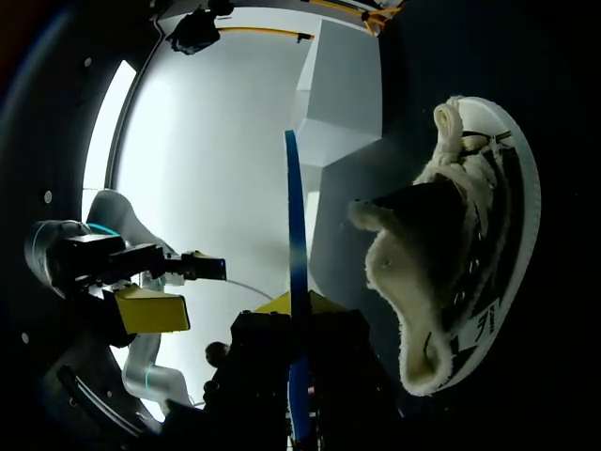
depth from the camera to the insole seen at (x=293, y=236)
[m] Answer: 0.100 m
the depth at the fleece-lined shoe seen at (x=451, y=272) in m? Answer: 0.068 m
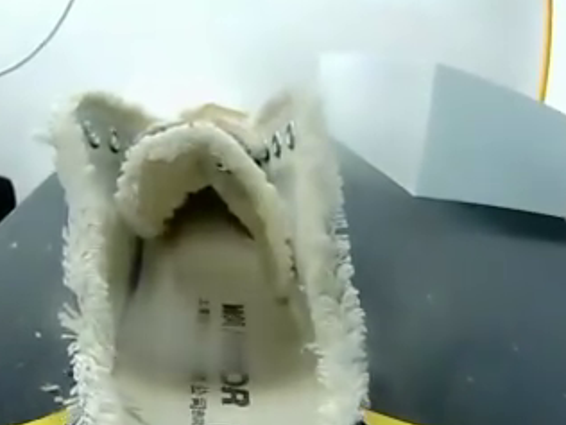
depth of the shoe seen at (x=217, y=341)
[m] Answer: 0.121 m
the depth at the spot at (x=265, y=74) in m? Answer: 1.421 m
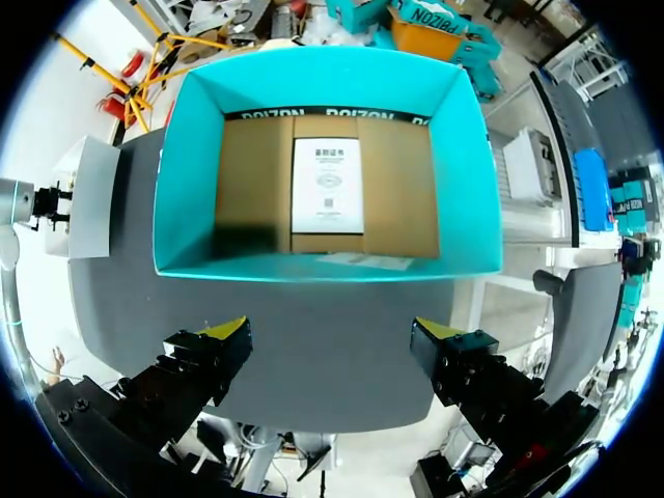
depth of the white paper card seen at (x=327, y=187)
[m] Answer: 0.345 m
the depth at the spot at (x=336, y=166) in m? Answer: 0.345 m
